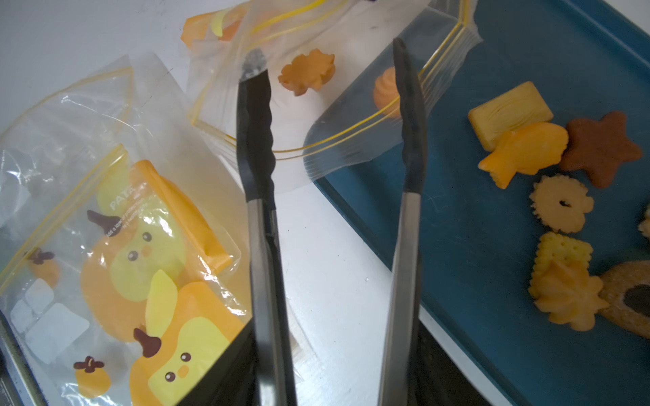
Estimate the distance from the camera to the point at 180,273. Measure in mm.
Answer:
166
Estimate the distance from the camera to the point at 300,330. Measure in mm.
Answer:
189
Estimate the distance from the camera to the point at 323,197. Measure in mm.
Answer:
198
